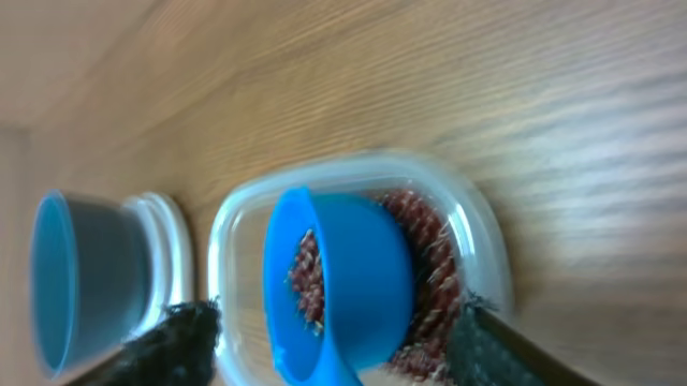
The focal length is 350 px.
> To get my fingers lined up with the blue scoop @ (361, 242), which way and how far do I move sideways? Use metres. Return JSON. Count right as positive.
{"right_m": 0.008}
> find the forward offset of the blue scoop @ (361, 242) from the fingertips along the gripper's axis
Use metres. Return JSON.
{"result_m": 0.042}
